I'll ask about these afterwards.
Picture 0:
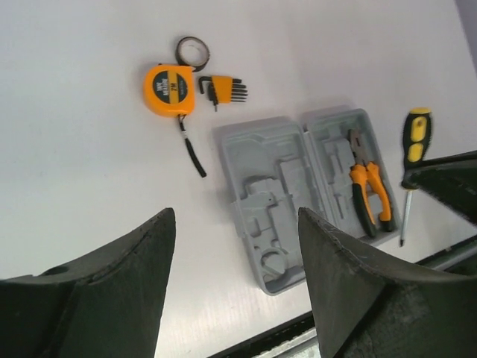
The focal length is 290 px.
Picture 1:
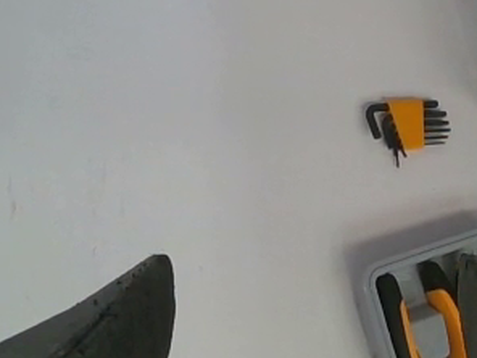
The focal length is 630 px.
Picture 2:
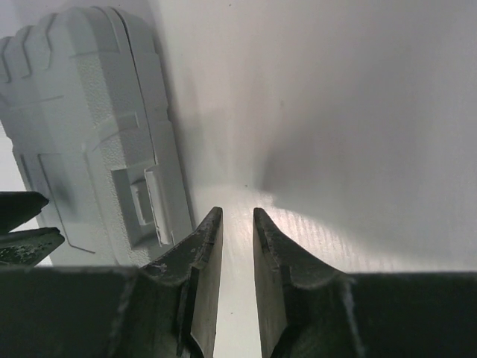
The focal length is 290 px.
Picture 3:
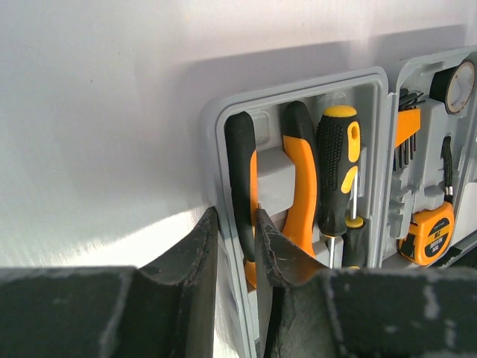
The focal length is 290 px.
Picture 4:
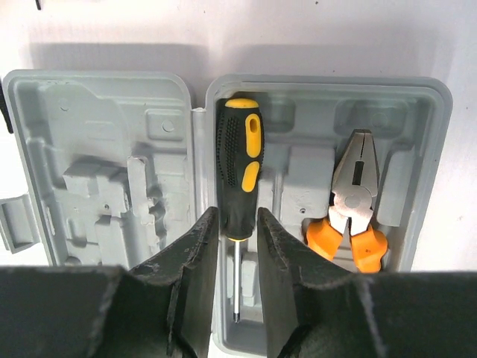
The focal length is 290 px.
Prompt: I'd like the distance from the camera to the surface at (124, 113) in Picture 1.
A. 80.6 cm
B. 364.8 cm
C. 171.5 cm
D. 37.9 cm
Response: D. 37.9 cm

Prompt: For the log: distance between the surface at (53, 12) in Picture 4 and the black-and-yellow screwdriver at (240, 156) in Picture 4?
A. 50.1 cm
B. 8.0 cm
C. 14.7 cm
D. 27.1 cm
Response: C. 14.7 cm

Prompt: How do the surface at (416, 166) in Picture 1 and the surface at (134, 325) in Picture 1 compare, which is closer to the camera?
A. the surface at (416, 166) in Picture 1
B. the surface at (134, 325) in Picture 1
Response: B. the surface at (134, 325) in Picture 1

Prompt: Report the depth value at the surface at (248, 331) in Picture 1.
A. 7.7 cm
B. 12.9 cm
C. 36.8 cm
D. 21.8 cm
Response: C. 36.8 cm

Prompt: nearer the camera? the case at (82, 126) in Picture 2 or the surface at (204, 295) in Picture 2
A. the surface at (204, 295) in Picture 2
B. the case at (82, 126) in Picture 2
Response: A. the surface at (204, 295) in Picture 2

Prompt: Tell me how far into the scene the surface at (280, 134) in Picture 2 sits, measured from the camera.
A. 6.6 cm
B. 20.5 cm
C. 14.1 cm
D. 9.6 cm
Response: C. 14.1 cm

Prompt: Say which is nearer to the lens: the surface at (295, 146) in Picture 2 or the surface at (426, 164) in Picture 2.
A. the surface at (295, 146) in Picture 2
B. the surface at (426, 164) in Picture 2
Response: B. the surface at (426, 164) in Picture 2

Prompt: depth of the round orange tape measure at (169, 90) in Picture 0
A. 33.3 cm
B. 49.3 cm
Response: A. 33.3 cm

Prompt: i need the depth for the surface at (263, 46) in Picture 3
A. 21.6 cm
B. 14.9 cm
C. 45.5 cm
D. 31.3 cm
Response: B. 14.9 cm

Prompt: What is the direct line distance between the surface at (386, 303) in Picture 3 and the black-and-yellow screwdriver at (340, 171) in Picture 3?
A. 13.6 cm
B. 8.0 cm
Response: A. 13.6 cm

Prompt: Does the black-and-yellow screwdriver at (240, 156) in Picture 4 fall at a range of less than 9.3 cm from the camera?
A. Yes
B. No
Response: B. No

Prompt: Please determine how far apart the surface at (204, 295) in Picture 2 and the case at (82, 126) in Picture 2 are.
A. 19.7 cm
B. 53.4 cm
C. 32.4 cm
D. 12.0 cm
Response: D. 12.0 cm

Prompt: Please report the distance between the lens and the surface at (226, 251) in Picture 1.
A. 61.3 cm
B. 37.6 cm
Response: B. 37.6 cm

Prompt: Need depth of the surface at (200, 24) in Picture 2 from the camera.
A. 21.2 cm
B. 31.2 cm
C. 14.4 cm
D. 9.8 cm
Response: C. 14.4 cm

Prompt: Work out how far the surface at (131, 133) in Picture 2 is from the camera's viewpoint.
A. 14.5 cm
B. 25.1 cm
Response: A. 14.5 cm

